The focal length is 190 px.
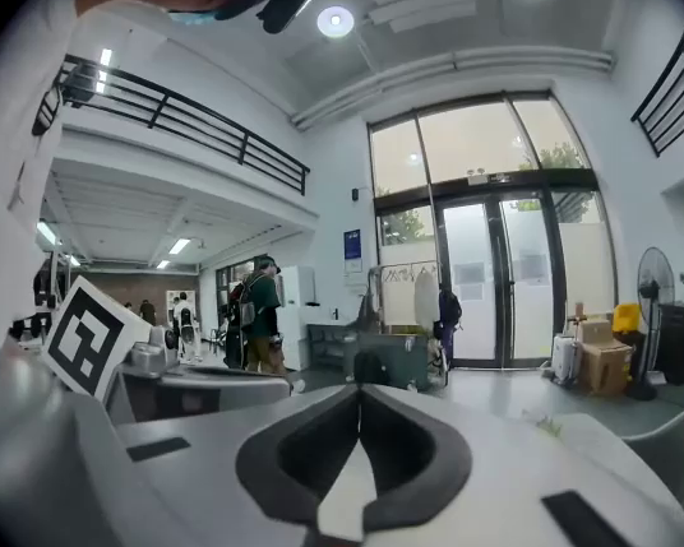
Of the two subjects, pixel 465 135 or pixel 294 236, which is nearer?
pixel 465 135

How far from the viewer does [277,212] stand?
2807 millimetres

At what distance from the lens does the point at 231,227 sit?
3.660 metres

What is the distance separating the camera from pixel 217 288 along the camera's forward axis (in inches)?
218.35

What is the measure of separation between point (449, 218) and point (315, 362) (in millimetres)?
3075

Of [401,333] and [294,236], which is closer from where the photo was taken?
[401,333]

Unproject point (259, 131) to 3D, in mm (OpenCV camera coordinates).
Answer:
(-1407, -2388, 2801)

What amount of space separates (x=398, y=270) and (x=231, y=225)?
3224 mm

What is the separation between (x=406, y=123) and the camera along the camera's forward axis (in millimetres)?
2964

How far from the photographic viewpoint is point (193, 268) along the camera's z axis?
5.744m

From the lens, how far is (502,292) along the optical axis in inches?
80.18

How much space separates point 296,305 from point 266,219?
1.451 meters

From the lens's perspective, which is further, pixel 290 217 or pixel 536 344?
pixel 290 217

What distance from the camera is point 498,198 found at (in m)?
2.131

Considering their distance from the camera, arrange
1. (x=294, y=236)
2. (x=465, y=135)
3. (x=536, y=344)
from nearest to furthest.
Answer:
(x=536, y=344)
(x=465, y=135)
(x=294, y=236)

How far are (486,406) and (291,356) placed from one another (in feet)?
8.916

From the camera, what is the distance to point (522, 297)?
1.881 metres

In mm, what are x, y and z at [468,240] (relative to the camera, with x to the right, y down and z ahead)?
(1742, -490, 2346)

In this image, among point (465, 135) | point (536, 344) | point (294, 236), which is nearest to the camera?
point (536, 344)

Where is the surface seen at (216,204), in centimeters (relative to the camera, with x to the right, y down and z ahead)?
(-165.3, -92.1, 228.7)

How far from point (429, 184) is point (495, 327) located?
2275 mm

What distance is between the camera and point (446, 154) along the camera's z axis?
2.566 m

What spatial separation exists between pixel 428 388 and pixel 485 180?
288.6cm
